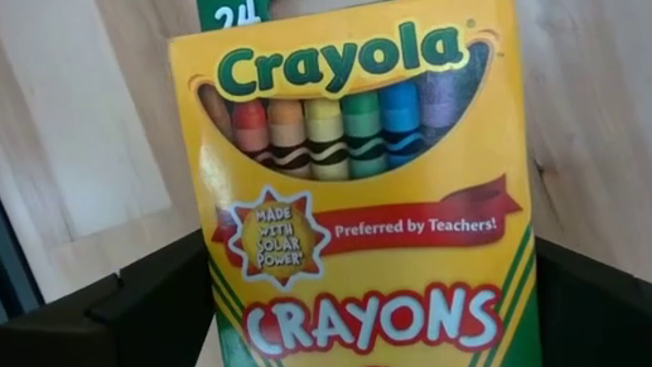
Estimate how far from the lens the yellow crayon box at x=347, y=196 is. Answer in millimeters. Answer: 79 millimetres
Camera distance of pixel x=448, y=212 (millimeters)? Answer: 77 millimetres
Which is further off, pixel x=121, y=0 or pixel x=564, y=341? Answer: pixel x=121, y=0
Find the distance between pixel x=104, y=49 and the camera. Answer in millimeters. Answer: 109 millimetres
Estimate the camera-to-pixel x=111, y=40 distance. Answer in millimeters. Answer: 109 millimetres
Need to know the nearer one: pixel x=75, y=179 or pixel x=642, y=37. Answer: pixel x=642, y=37
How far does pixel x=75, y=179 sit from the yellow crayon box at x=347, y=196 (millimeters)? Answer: 86 millimetres
